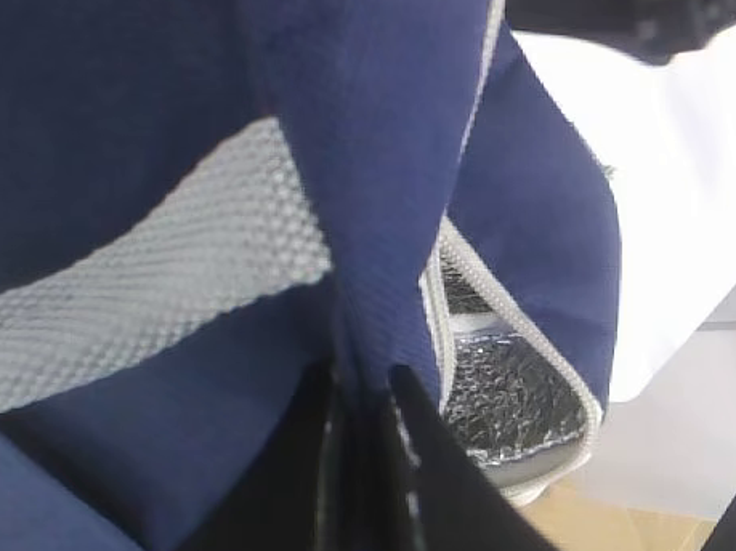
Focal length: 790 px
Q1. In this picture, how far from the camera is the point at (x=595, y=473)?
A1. 155 centimeters

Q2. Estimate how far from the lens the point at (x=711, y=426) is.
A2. 122 centimeters

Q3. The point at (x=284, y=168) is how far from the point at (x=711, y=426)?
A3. 126 centimeters

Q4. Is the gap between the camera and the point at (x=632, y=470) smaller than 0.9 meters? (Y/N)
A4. N

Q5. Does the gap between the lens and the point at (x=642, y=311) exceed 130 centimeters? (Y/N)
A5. N

